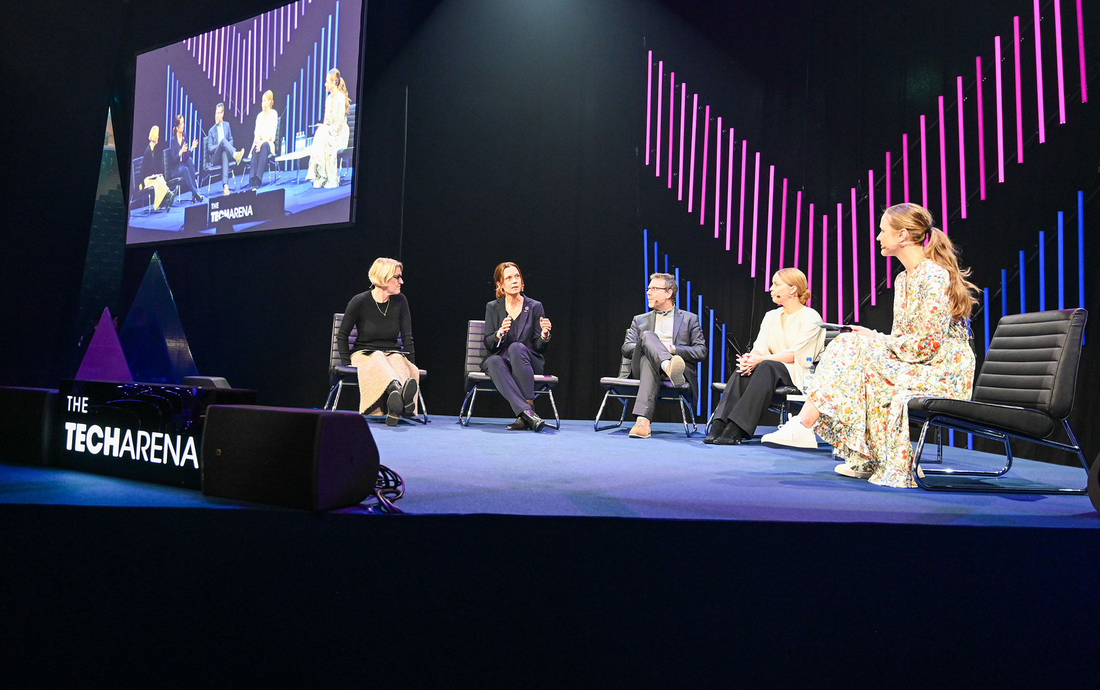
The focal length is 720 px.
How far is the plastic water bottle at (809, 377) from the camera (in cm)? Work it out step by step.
Edges: (818, 356), (805, 394)
Real size ≈ 24.4 cm
Apparent size = √((818 - 805)² + (394 - 356)²) = 40 px
Depth = focal length · real size / apparent size = 720 · 24.4 / 40 = 439.2 cm
